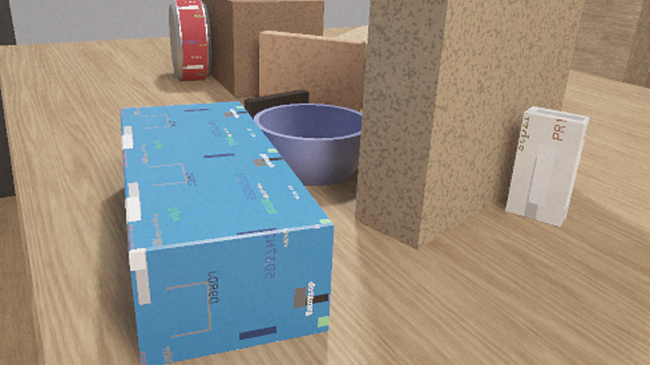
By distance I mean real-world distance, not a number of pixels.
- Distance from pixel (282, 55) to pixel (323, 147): 199 millimeters
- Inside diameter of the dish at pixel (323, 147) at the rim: 73 millimeters
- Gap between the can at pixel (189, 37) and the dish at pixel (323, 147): 195 millimeters
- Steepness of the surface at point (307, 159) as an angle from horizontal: 80 degrees
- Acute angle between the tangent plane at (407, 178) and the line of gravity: 0 degrees
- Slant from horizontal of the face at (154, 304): 90 degrees
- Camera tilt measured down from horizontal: 24 degrees
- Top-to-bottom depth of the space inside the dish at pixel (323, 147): 28 millimeters
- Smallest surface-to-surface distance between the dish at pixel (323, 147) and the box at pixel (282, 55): 93 millimeters
